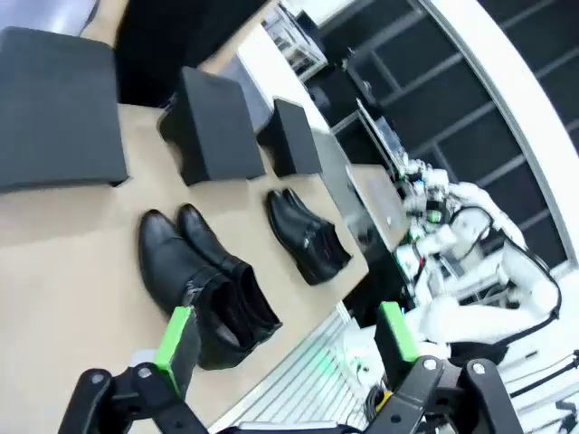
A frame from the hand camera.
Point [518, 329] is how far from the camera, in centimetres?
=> 69.2 cm.
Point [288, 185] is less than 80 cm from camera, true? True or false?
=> False.
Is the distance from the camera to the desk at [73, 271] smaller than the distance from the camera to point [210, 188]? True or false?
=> True.
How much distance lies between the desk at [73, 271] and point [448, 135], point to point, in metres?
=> 5.071 m.
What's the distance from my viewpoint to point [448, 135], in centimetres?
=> 443.2 cm.
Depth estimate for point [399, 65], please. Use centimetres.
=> 460.2 cm.
